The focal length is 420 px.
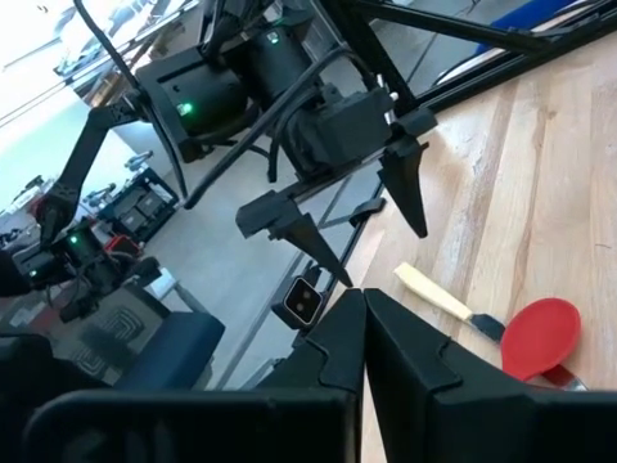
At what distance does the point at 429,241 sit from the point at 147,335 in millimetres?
1563

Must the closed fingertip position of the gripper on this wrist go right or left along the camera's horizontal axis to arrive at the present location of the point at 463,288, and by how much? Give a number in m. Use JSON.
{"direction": "right", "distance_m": 0.126}

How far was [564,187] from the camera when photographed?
0.377 m

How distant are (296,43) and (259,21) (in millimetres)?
32

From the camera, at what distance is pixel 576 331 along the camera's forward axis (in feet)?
0.860

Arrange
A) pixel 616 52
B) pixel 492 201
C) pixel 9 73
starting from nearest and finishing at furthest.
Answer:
pixel 492 201
pixel 616 52
pixel 9 73

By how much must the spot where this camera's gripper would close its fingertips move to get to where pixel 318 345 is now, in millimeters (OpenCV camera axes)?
(-12, 0, -37)

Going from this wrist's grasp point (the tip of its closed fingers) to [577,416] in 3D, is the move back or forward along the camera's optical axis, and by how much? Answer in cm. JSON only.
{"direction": "back", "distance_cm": 7.5}

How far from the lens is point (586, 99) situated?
45.3cm

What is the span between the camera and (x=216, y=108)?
12.30 inches

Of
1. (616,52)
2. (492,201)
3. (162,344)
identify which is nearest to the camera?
(492,201)

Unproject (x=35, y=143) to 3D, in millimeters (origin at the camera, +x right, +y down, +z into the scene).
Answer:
(-3033, -979, 4687)

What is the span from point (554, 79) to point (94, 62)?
548.0 centimetres

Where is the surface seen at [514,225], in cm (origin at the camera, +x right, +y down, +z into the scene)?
(19.3, -0.5, 38.3)

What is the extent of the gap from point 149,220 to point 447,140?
18.137 feet

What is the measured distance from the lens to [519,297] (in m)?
0.325

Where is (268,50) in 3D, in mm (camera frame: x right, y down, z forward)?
(-30, -135, 313)

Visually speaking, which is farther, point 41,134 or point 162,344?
point 41,134

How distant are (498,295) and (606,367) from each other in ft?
0.330

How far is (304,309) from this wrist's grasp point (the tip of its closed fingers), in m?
0.375

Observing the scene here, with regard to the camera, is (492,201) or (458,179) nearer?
(492,201)

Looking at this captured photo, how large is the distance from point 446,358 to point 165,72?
0.309 metres

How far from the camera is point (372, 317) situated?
0.087 metres

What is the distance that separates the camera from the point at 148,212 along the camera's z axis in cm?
562.7

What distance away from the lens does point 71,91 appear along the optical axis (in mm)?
4818

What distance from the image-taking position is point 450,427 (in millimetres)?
51
